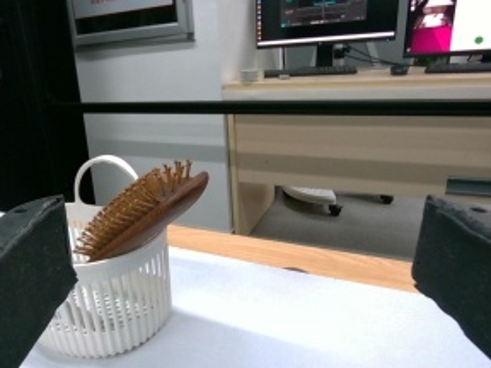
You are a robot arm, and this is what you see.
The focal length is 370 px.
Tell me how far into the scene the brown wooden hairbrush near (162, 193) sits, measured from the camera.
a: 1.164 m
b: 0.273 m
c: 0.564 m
b
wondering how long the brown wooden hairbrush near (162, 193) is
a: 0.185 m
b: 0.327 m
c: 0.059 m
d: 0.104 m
d
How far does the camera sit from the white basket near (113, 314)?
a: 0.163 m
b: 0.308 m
b
